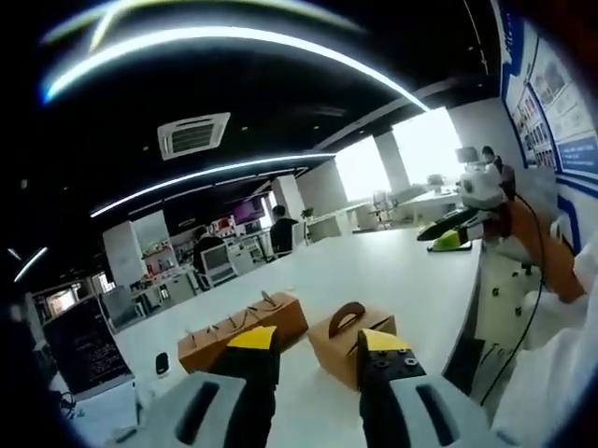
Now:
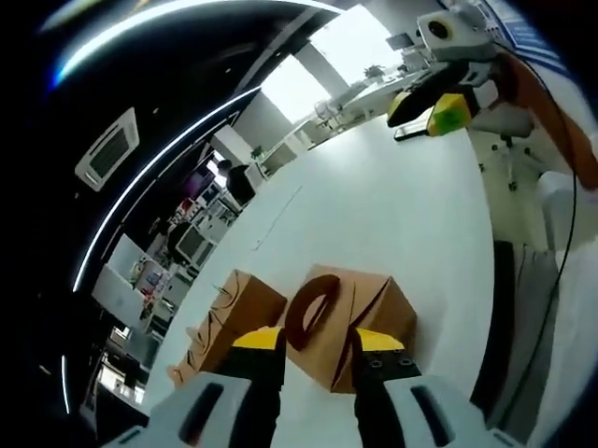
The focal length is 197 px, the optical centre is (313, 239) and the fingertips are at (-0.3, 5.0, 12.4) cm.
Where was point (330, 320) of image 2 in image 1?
[353, 329]
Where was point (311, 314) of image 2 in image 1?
[343, 322]
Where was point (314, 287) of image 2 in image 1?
[349, 308]
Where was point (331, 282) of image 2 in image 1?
[360, 309]
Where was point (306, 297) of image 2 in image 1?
[344, 312]
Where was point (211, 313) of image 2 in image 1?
[248, 311]
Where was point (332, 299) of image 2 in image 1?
[357, 318]
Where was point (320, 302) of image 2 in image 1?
[351, 318]
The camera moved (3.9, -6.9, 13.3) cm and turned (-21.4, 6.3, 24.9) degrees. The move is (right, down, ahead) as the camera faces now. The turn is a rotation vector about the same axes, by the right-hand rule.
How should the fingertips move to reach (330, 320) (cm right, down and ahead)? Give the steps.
Same point in image 1: (353, 329)
Lens distortion: small
Without the rotation = (353, 329) rotated by (21.4, -6.3, -24.9) degrees = (345, 233)
Disparity in y = 233 − 320 = -87 px
Pixels from centre = 233 − 239 = -6 px
Depth = (focal length × move down − pixels from centre × move ahead) ÷ disparity = (197 × (-6.9) − (-6) × 13.3) ÷ (-87) = (-1359.3 − (-79.8)) ÷ (-87) = -1279.5 ÷ (-87) = 14.7 cm
Right of the camera ≈ 1.3 cm
Down from the camera ≈ 6.5 cm
From the fingertips = (right, down, depth) − fingertips = (1.3, 6.5, 14.7) − (-0.3, 5.0, 12.4) = (1.6, 1.5, 2.3) cm
Would the fingertips close on that exact spot? no
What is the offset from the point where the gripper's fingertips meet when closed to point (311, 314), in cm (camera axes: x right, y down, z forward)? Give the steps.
Same point in image 1: (343, 322)
Lens distortion: small
Without the rotation = (343, 322) rotated by (21.4, -6.3, -24.9) degrees = (335, 232)
Disparity in y = 232 − 314 = -82 px
Pixels from centre = 232 − 239 = -7 px
Depth = (focal length × move down − pixels from centre × move ahead) ÷ disparity = (197 × (-6.9) − (-7) × 13.3) ÷ (-82) = (-1359.3 − (-93.1)) ÷ (-82) = -1266.2 ÷ (-82) = 15.4 cm
Right of the camera ≈ -0.2 cm
Down from the camera ≈ 6.2 cm
From the fingertips = (right, down, depth) − fingertips = (-0.2, 6.2, 15.4) − (-0.3, 5.0, 12.4) = (0.1, 1.2, 3.0) cm
Would the fingertips close on that exact spot? no
